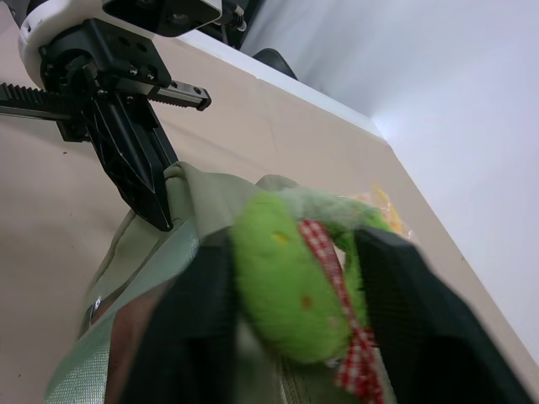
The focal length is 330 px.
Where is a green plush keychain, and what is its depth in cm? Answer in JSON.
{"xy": [290, 302], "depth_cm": 8.1}
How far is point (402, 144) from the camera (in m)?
0.764
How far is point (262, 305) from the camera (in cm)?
8.0
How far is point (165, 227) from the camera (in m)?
0.149
